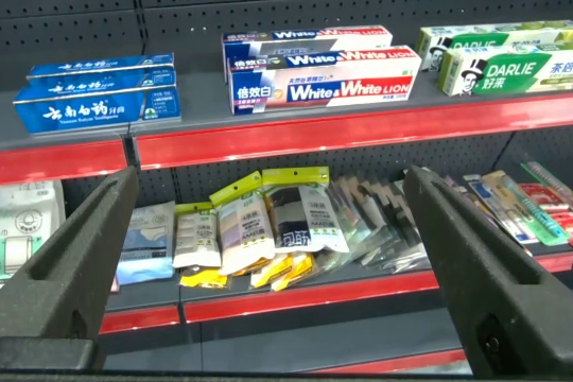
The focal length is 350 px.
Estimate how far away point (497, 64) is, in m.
0.417
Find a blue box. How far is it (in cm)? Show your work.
Position in the image: (98, 104)
Endpoints: (18, 112), (177, 95)
Span in pixels = √((177 - 18)² + (112 - 95)²) = 160 px
Actual span ≈ 17.8 cm
Depth = focal length · actual span / span in pixels = 350 · 17.8 / 160 = 38.9 cm
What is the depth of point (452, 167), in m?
0.906
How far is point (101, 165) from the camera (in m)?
0.415
